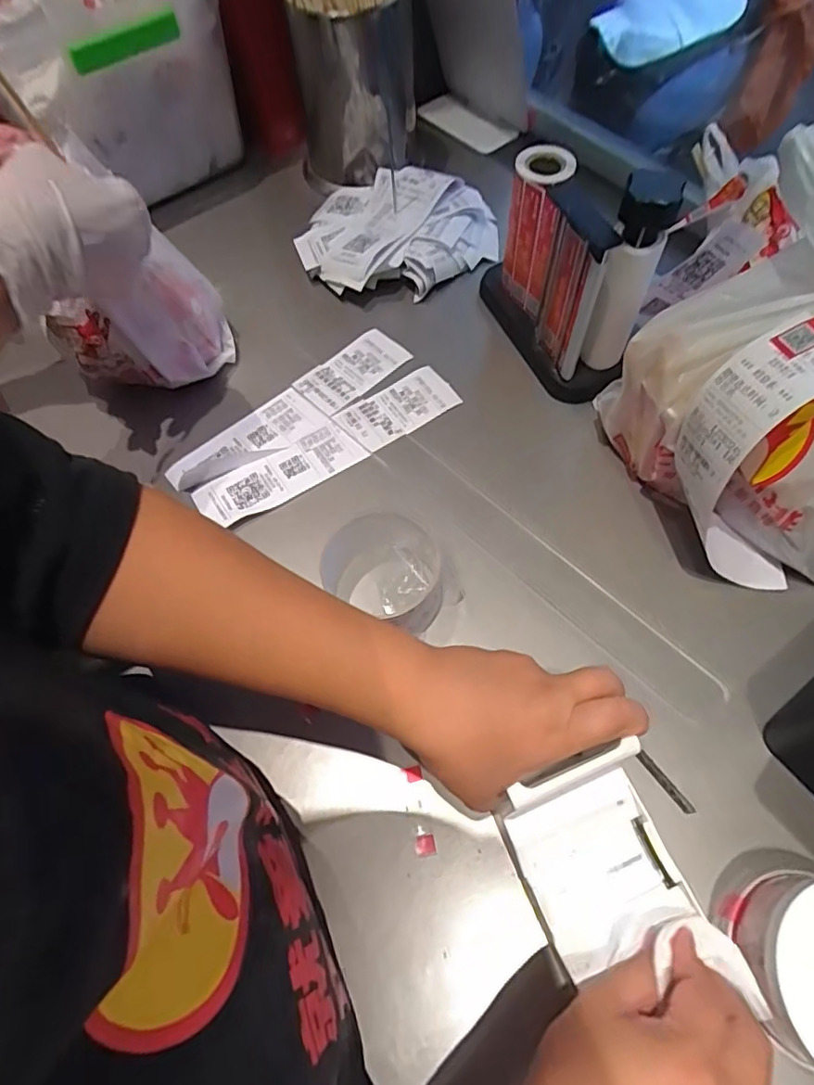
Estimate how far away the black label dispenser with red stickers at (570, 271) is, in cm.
47.9
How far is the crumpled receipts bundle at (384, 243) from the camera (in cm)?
59.2
